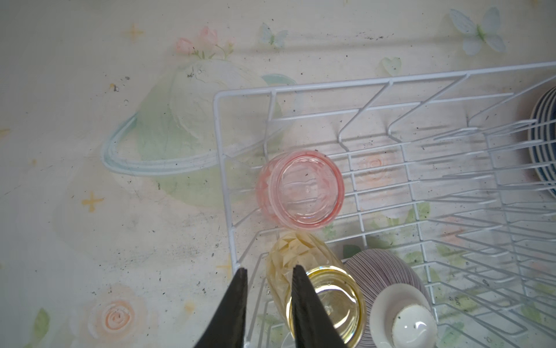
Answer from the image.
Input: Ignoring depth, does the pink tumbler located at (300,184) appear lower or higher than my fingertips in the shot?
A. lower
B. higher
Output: B.
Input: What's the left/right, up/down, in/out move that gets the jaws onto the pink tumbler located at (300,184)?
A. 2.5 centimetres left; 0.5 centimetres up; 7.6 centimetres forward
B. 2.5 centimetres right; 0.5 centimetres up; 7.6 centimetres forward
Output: B.
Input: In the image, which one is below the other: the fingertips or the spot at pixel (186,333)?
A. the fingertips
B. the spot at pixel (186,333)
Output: B.
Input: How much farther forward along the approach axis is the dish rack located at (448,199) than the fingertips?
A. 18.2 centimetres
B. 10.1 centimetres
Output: A.
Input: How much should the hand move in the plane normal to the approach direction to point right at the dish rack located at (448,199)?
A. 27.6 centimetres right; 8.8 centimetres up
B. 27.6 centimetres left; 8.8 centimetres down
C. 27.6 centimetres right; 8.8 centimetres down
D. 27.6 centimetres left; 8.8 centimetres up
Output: C.
